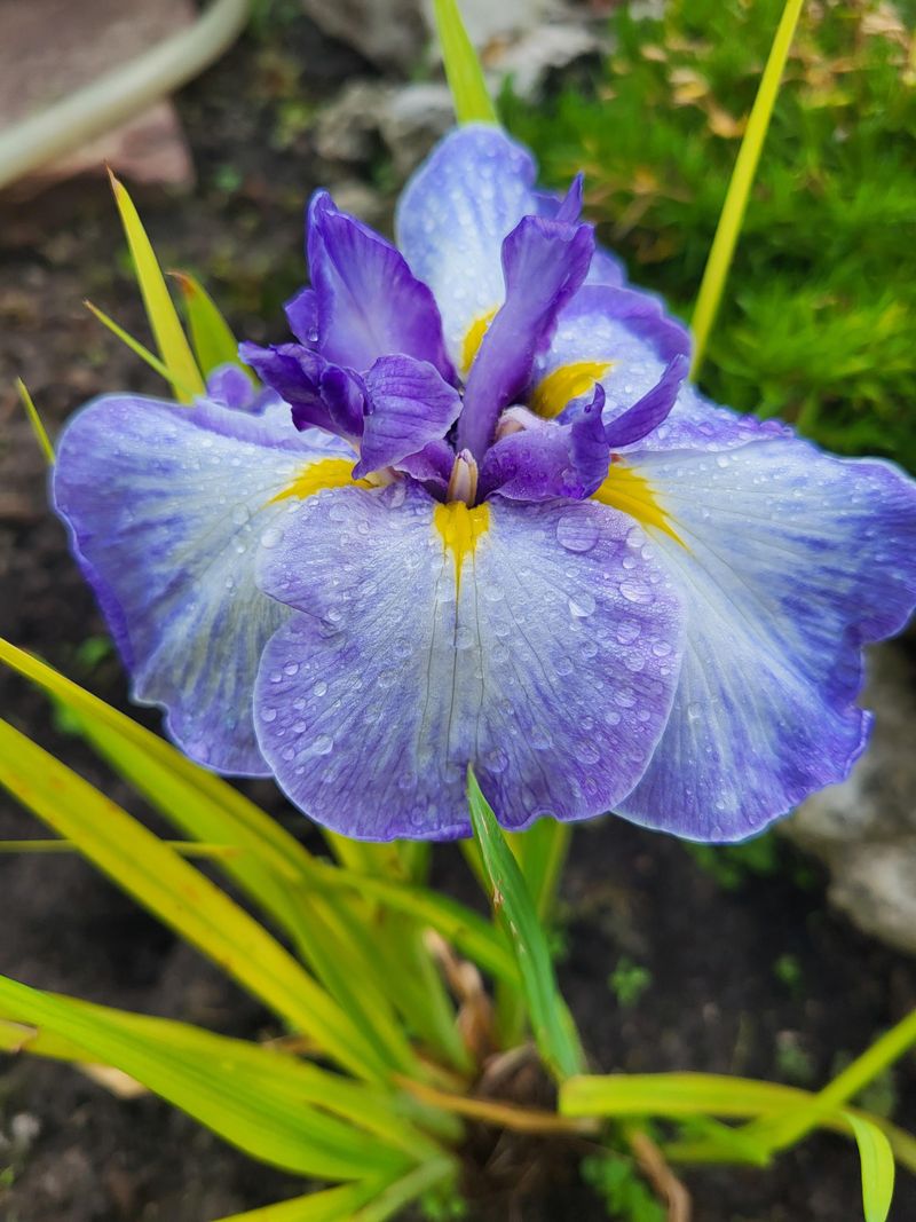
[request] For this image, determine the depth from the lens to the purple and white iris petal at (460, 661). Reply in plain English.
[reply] From where the picture was taken, the purple and white iris petal at (460, 661) is about 25.2 centimeters away.
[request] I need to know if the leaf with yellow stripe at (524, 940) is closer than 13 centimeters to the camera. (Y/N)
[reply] N
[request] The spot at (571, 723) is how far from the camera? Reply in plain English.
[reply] The depth of the spot at (571, 723) is 25.3 centimeters.
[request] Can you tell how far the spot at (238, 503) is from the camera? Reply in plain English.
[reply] The range from the camera to the spot at (238, 503) is 27.1 centimeters.
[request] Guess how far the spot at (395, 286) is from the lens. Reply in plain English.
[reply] The photo places the spot at (395, 286) at a depth of 27.3 centimeters.
